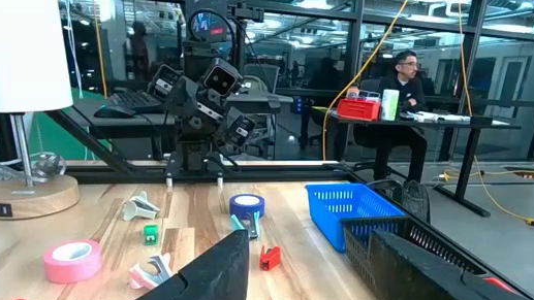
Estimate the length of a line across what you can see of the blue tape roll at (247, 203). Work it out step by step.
Actual size ≈ 6.1 cm
Opposite edges: (229, 206), (264, 206)
Size in pixels = 264 − 229 = 35 px
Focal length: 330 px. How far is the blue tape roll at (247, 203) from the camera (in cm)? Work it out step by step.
Depth = focal length × actual size / size in pixels = 330 × 6.1 / 35 = 57.5 cm
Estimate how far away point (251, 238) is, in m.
0.517
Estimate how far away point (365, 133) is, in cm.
286.9
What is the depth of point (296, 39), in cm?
347.3
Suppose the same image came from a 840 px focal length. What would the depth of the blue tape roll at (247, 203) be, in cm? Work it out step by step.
Depth = focal length × actual size / size in pixels = 840 × 6.1 / 35 = 146.4 cm
